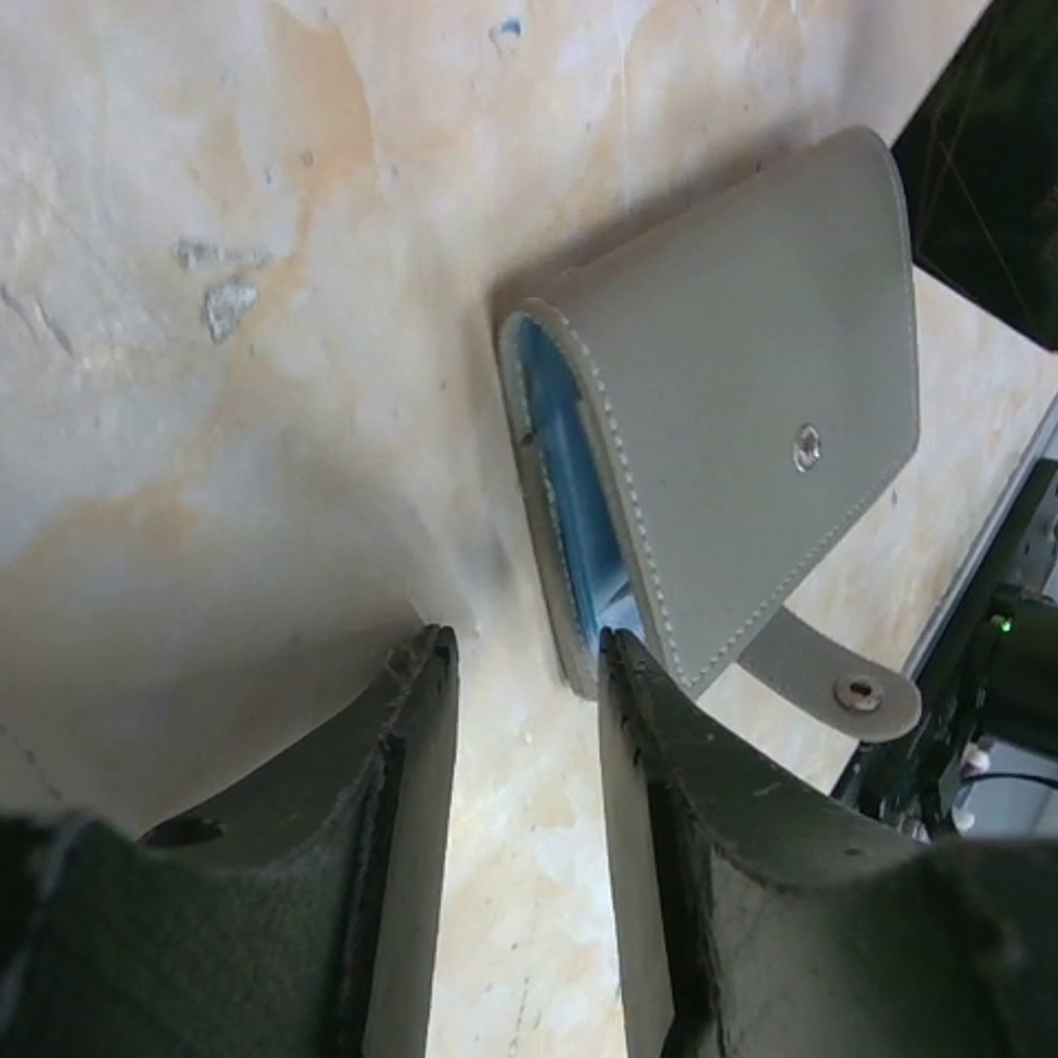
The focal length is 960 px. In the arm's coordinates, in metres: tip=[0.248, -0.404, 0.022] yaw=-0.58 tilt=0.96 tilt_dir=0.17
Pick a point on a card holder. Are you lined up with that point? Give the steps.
Card holder: pixel (710, 351)
Spot straight below the gripper: (465, 630)
Gap right in the image ≈ 0.033 m
Gap up in the image ≈ 0.045 m
Image right, in the arm's axes = (cos(yaw), sin(yaw)) = (cos(-0.58), sin(-0.58)) = (0.836, -0.548)
Image up, in the arm's axes = (-sin(yaw), cos(yaw)) = (0.548, 0.836)
Move = gap right × image right + gap up × image up = 0.033 × (0.836, -0.548) + 0.045 × (0.548, 0.836) = (0.052, 0.020) m
New position = tip + move = (0.248, -0.404) + (0.052, 0.020) = (0.300, -0.384) m
Distance to move = √(0.052² + 0.020²) = 0.056 m
Lined up (within 0.02 m)? 0.056 ≥ 0.02, so no
